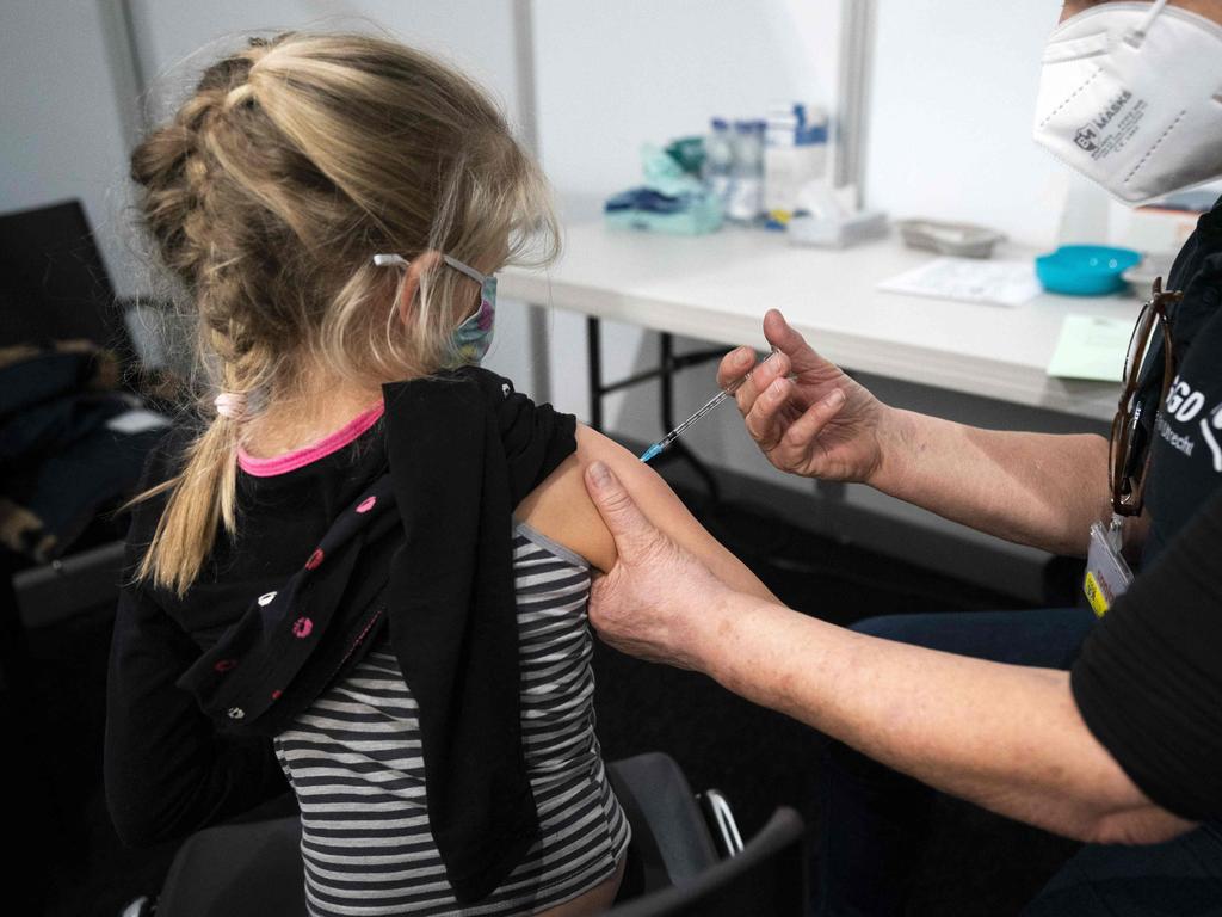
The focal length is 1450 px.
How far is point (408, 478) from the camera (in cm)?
79.1
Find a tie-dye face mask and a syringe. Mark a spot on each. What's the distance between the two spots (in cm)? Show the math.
Tie-dye face mask: at (473, 324), depth: about 90.6 cm
Syringe: at (698, 414), depth: about 110.5 cm
Offset in the image plane: about 16.1 cm
Depth offset = 110.5 - 90.6 = 19.9 cm
Straight-line distance = sqrt(offset in the image plane^2 + depth offset^2) = sqrt(16.1^2 + 19.9^2) = 25.6 cm
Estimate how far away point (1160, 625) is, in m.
0.750
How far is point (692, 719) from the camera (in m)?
1.587
